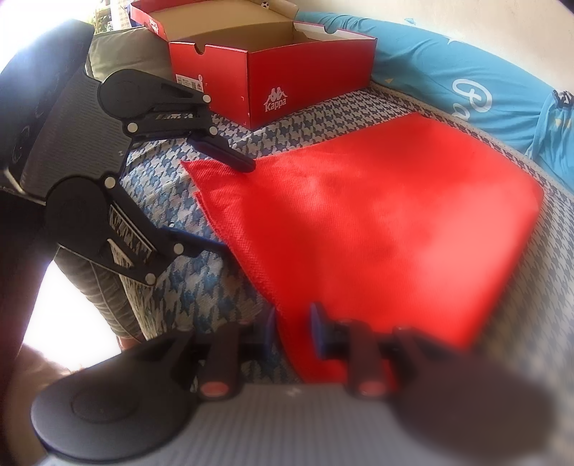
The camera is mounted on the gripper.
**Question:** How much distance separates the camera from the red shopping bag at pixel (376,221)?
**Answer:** Roughly 216 millimetres

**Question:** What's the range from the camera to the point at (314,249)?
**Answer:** Roughly 198 millimetres

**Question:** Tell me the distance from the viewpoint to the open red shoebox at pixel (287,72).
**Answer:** Roughly 314 millimetres

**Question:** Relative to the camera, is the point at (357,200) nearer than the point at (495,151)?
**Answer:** Yes

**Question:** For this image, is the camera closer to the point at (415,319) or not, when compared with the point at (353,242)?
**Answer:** Yes

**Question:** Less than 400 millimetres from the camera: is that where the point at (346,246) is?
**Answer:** Yes

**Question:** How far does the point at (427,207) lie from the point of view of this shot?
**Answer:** Roughly 231 millimetres

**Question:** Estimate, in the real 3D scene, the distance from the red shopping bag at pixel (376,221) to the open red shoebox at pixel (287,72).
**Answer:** Roughly 255 millimetres

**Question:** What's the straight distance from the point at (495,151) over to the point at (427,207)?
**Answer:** Roughly 202 millimetres

